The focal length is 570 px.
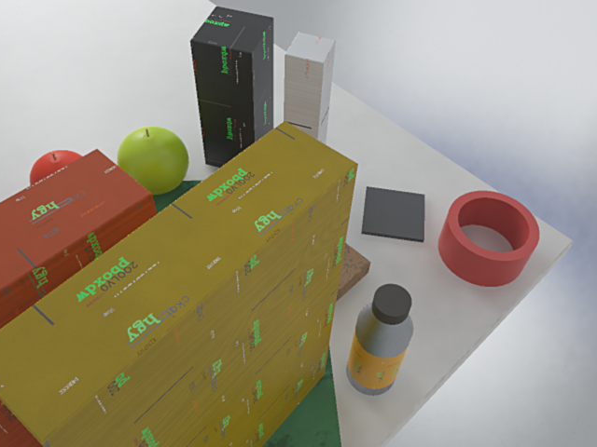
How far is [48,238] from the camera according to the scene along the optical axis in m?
0.329

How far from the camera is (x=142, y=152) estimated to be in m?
0.618

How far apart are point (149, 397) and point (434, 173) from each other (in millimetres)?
526

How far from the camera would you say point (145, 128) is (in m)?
0.641

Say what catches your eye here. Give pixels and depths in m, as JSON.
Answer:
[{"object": "box", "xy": [190, 313], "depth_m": 0.256}, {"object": "bottle", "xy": [381, 340], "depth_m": 0.451}, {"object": "tile", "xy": [394, 214], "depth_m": 0.660}]

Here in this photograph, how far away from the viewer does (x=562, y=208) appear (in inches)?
73.74

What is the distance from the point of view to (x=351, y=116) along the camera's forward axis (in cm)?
77.8

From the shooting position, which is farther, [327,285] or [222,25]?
[222,25]

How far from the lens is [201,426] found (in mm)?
344

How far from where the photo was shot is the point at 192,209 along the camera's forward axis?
0.963 feet

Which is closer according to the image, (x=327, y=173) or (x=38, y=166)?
(x=327, y=173)

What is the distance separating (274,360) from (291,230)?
0.132 metres

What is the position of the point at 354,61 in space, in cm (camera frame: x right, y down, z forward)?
(23.6, -67.5, 236.1)

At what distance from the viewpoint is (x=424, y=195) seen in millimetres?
682

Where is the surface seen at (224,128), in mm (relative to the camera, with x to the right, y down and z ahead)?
(-85, -108, 653)

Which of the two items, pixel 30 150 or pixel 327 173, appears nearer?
pixel 327 173

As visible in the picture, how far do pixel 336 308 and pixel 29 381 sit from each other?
38.0 centimetres

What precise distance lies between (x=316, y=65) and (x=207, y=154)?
214mm
